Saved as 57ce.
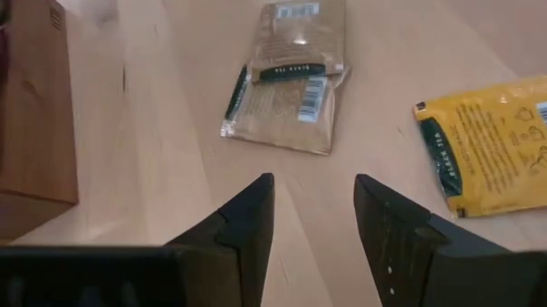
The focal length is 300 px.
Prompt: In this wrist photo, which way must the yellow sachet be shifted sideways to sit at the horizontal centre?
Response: left

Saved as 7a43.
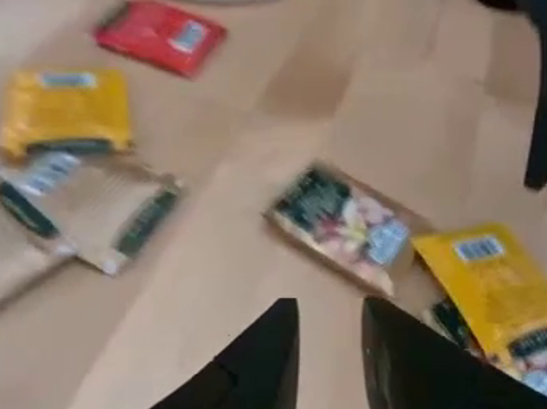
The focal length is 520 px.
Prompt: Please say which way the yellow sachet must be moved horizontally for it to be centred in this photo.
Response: right

